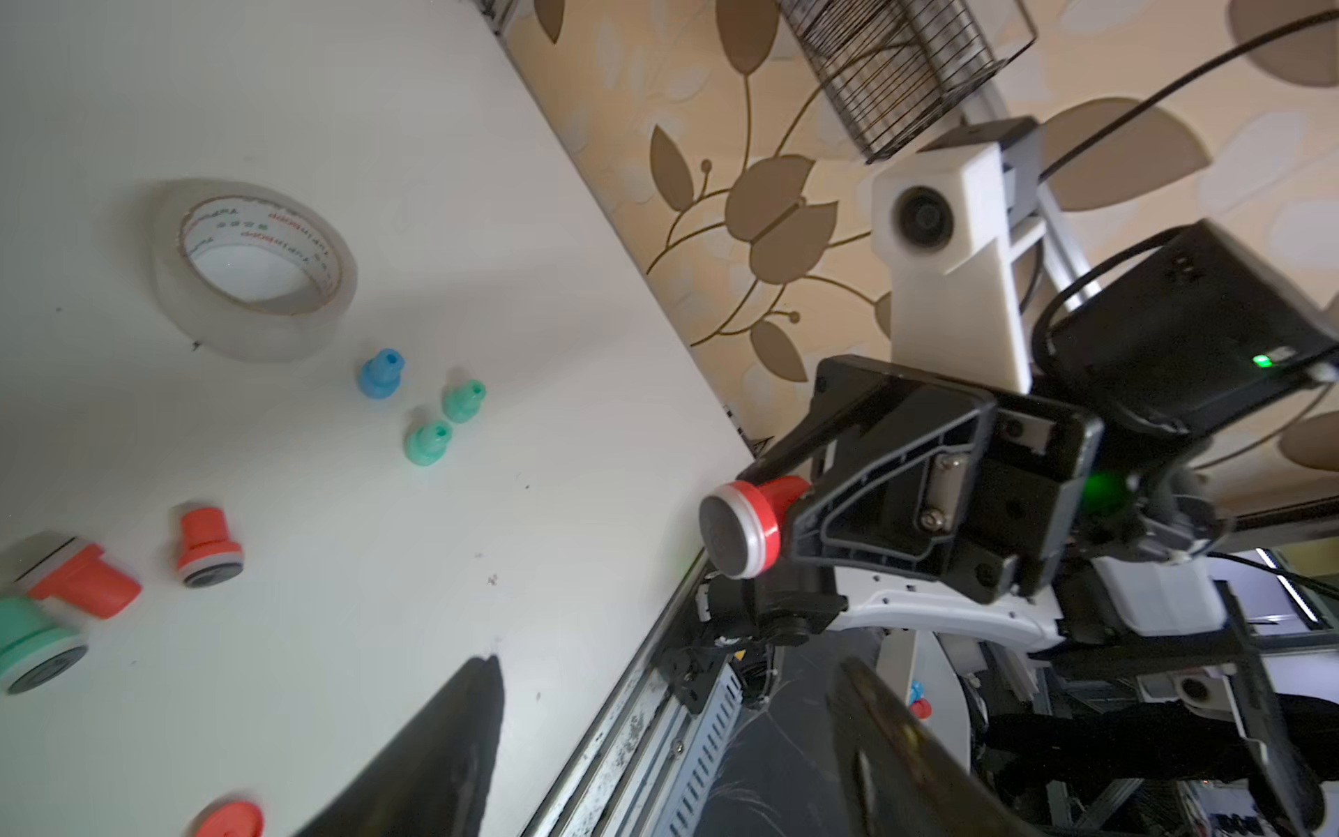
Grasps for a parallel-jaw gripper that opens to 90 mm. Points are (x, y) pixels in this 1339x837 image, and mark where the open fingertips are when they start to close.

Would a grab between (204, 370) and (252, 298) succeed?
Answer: Yes

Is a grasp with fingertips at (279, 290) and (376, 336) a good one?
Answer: Yes

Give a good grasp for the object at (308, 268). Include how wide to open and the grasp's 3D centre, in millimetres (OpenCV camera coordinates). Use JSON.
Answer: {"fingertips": [[302, 296], [363, 315]], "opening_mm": 37, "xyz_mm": [-243, -76, 340]}

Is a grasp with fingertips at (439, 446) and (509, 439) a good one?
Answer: No

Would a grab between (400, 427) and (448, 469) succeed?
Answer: Yes

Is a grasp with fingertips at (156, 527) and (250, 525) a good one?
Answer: Yes

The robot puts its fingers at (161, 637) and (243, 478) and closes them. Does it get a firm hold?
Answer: Yes

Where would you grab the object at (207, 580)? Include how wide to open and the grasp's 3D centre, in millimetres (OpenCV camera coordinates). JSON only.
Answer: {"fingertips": [[147, 558], [264, 542]], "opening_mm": 46, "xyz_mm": [-252, 68, 256]}

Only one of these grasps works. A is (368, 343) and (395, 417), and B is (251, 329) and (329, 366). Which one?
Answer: A

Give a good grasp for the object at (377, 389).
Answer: [[345, 363], [409, 398]]

